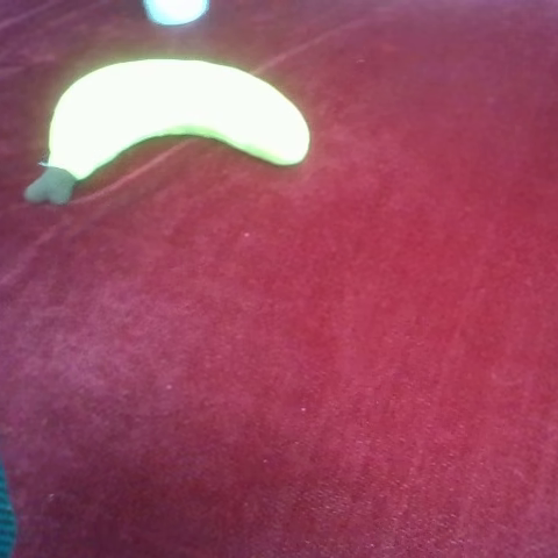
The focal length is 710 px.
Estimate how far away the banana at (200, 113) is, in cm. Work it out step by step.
Actual span ≈ 16.0 cm
Edge pixels: (48, 140), (287, 99)
Apparent span = √((287 - 48)² + (140 - 99)²) = 242 px
Distance from the camera = focal length × actual span / apparent span = 710 × 16.0 / 242 = 46.9 cm
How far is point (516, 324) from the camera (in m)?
0.404
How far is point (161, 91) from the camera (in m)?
0.476
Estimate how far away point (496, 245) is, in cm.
43.5
